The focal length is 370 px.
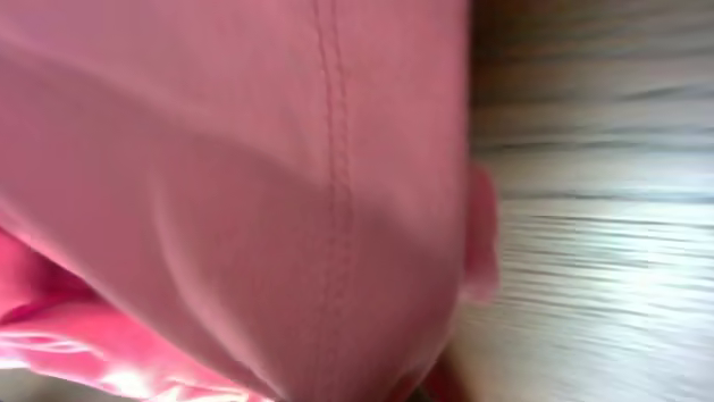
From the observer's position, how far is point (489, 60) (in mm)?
64

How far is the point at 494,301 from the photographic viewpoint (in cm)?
9.3

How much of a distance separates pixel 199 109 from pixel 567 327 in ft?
0.33

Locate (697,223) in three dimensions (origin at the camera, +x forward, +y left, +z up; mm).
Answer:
(67, -62, -4)

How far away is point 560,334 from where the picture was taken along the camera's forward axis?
0.09 metres

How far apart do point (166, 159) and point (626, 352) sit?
12.0 cm

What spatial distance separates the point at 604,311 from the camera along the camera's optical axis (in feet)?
0.28

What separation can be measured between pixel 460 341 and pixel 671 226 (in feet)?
0.19

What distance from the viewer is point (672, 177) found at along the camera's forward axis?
0.211 ft

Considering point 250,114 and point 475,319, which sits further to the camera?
point 475,319

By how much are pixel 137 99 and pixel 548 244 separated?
0.312 ft

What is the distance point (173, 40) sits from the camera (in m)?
0.07

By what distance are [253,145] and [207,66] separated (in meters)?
0.02

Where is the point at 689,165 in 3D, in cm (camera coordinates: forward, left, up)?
(6.3, -5.7, 0.6)

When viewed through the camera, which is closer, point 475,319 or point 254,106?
point 254,106

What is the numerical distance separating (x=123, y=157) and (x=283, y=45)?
0.181 ft

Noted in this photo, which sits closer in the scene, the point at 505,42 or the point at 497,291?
the point at 505,42

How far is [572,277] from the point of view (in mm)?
82

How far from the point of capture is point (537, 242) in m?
0.08

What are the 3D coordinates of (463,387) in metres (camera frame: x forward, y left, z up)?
(0.117, -0.034, -0.059)

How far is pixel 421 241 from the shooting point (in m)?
0.07
